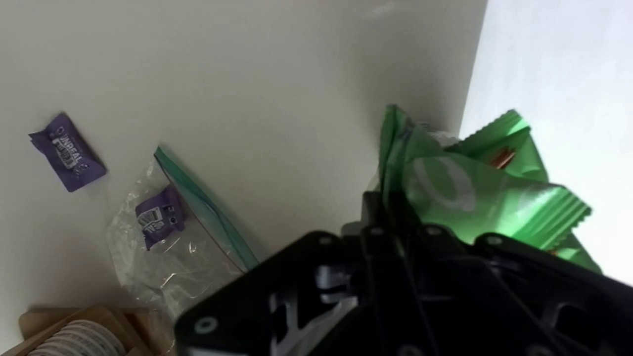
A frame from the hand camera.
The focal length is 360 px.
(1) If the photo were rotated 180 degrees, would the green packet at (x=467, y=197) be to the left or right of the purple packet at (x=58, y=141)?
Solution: left
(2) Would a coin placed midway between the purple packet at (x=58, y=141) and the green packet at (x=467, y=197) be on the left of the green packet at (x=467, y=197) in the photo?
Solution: yes
